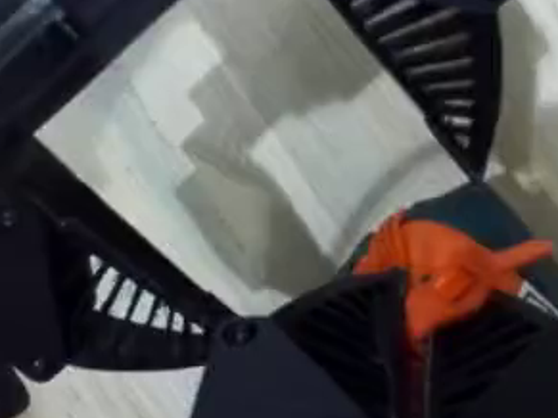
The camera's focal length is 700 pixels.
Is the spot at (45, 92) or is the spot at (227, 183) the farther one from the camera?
spot at (227, 183)
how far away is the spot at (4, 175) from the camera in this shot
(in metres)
0.197
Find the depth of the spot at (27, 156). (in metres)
0.211
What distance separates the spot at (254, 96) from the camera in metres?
0.344
